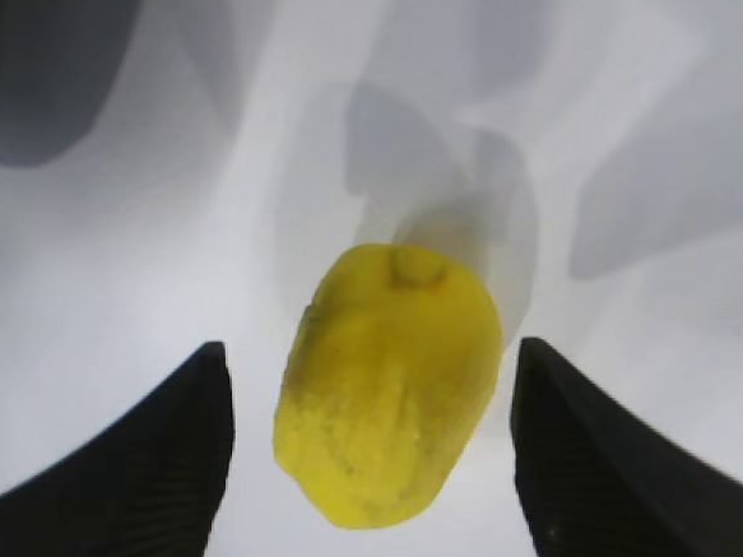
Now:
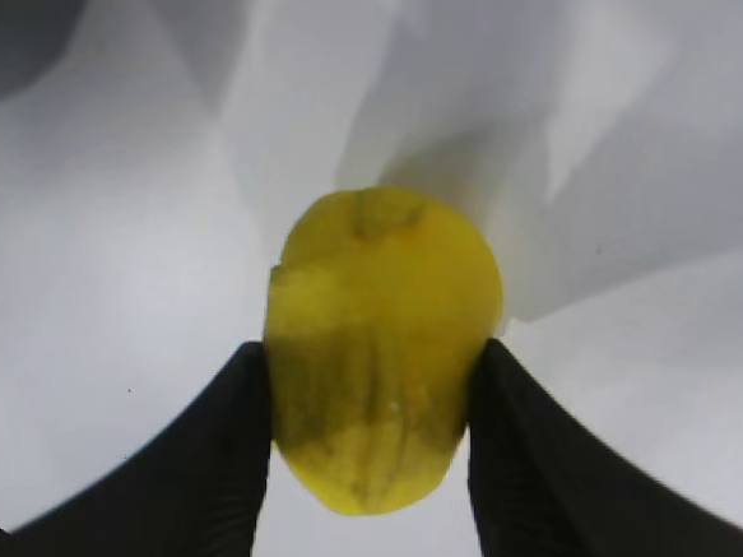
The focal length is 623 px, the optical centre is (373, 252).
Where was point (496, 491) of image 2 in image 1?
on the gripper
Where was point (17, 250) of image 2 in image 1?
[87, 293]
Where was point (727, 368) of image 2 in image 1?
[678, 414]
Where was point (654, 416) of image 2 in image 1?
hidden
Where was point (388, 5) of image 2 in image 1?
[392, 106]
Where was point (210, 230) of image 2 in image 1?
[247, 280]
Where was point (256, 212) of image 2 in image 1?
[285, 266]
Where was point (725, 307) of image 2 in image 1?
[673, 359]
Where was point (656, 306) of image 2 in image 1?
[616, 356]
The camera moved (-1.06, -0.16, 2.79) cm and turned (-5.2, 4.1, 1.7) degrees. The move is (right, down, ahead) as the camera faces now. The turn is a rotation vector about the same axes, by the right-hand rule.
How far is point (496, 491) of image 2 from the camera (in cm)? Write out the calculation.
In image 1: it moves with the camera, so can't triangulate
Depth by eye ~ 9.6 cm
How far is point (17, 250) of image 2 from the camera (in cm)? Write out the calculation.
In image 1: (87, 293)
Lens distortion: small
With the camera's turn undone = (87, 293) rotated by (5.2, -4.1, -1.7) degrees = (32, 246)
Parallax in x = 32 - 17 = 15 px
Pixels from centre = 32 - 373 = -341 px
Depth = (focal length * move right - pixels from centre * move ahead) / parallax = (623 * (-1.06) - (-341) * 2.79) / 15 = (-660.38 - (-951.39)) / 15 = 291.01 / 15 = 19.4 cm
